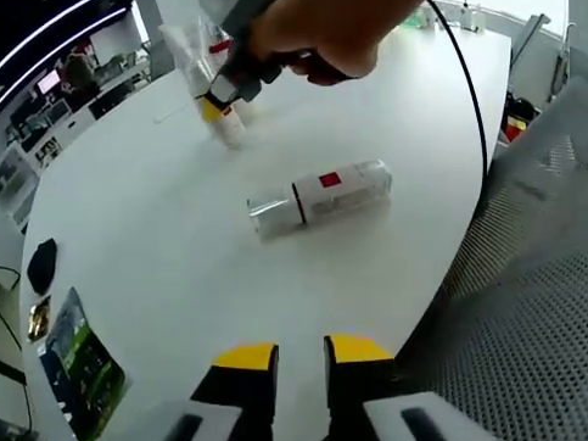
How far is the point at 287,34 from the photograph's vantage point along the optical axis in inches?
5.16

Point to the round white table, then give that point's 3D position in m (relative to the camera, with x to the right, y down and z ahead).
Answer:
[151,208], at (-0.177, -0.014, 0.284)

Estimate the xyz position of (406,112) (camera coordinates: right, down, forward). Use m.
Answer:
(0.156, -0.152, 0.315)

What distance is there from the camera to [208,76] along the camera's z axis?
0.916 feet

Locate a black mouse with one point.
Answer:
(42, 260)

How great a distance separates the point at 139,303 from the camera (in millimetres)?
200

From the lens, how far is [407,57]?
1.611 ft

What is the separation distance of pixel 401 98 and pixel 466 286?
1.016ft

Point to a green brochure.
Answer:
[84,367]

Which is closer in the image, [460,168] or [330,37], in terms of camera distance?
[330,37]

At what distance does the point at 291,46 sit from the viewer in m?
0.143

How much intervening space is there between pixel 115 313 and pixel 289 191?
0.208 m

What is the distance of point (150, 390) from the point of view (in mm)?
147

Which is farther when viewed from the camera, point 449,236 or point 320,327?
point 449,236

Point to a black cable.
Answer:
(468,76)

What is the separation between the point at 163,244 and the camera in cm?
24.2

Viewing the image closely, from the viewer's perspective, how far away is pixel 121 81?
5.609 ft

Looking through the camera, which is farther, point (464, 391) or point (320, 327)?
point (320, 327)

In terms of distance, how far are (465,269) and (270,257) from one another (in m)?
0.158

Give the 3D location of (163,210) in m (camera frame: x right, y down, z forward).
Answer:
(-0.154, -0.012, 0.277)

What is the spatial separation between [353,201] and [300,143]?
12.3cm

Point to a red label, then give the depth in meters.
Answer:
[330,179], 0.210 meters
